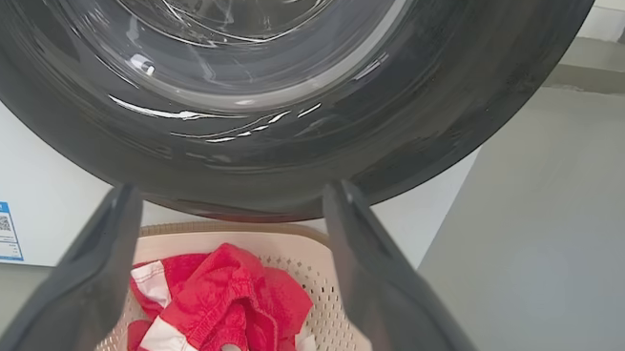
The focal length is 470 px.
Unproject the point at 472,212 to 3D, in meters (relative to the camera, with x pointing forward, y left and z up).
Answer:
(0.967, -0.308, -0.070)

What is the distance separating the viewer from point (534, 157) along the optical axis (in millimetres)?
1187

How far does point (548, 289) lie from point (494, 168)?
32.9 centimetres

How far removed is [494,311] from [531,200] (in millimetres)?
345

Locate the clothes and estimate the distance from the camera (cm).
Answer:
[217, 340], 45.3 cm

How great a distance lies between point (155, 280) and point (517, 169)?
893 millimetres

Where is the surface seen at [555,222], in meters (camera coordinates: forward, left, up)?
(1.003, -0.476, -0.092)

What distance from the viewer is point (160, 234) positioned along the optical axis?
0.553m

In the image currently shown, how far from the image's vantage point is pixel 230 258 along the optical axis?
1.620ft

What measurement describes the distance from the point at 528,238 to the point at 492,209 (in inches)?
3.23

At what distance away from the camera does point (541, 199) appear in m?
1.055

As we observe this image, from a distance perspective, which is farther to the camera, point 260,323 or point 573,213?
point 573,213

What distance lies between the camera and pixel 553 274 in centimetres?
88.5

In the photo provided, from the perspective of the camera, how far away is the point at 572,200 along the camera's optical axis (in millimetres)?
1076

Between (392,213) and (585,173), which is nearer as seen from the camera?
(392,213)

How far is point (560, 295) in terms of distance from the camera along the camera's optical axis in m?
0.849

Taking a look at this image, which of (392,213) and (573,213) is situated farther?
(573,213)

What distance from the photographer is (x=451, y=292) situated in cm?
79.0
